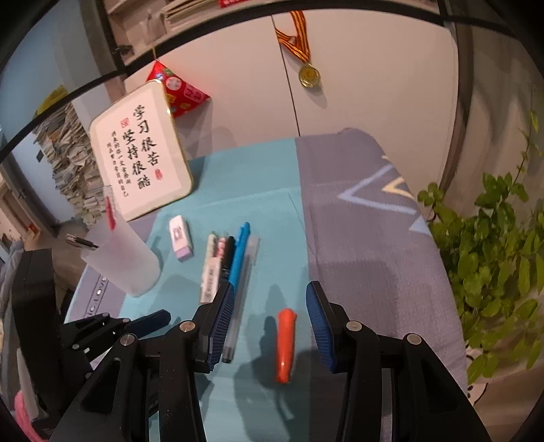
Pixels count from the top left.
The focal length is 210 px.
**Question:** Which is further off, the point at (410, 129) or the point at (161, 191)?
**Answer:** The point at (410, 129)

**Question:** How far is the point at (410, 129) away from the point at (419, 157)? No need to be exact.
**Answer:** About 12 centimeters

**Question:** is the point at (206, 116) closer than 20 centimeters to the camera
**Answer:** No

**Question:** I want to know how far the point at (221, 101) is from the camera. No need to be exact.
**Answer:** About 51 centimeters

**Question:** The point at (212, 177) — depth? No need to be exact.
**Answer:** About 37 centimeters

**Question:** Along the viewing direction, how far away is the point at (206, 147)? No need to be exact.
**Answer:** About 64 centimeters

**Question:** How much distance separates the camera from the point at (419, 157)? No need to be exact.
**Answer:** About 55 centimeters

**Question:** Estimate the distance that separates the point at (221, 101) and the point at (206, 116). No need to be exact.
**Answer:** About 7 centimeters

